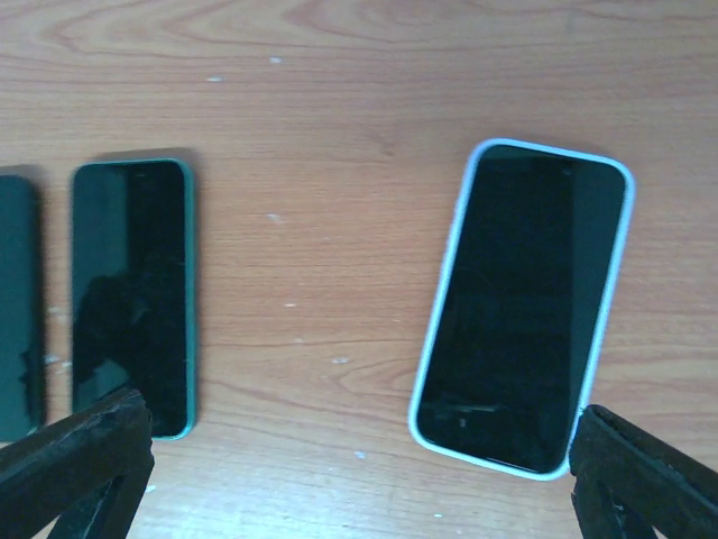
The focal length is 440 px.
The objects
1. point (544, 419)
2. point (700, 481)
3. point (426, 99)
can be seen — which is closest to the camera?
point (700, 481)

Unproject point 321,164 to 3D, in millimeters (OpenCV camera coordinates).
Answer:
(-19, -54, 229)

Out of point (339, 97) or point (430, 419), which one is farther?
point (339, 97)

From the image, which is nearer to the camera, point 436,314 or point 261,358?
point 436,314

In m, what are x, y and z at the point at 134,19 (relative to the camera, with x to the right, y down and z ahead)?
(-0.127, -0.140, 0.246)

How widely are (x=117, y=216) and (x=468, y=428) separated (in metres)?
0.209

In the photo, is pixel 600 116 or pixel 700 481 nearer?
pixel 700 481

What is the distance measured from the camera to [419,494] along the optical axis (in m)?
0.216

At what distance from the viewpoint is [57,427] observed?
0.072 meters

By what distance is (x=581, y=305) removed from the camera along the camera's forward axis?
19.8cm

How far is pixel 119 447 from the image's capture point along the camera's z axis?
8.2 centimetres

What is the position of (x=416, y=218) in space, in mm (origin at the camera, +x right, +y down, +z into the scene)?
(29, -25, 222)

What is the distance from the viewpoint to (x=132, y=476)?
0.284ft

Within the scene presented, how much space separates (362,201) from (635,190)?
0.433ft

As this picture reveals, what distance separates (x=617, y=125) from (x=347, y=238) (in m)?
0.143

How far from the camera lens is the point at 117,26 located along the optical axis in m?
0.247

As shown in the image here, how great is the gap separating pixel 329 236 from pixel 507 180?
91mm

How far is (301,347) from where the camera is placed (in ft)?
0.743

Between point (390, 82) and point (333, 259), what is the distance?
9.6 cm

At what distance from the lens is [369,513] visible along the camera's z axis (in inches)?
8.61

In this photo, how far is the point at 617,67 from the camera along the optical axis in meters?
0.213

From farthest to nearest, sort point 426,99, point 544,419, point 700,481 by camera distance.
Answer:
1. point 426,99
2. point 544,419
3. point 700,481

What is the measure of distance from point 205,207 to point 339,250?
0.077 metres
